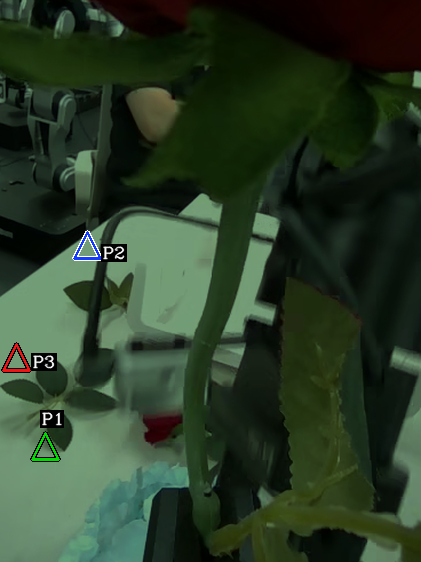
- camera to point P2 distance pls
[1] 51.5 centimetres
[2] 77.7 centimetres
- 2
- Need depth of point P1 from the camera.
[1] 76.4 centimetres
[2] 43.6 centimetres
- 2
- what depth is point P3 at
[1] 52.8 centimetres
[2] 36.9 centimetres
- 1
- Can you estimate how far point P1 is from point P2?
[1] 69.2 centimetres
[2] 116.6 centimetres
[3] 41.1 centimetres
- 3
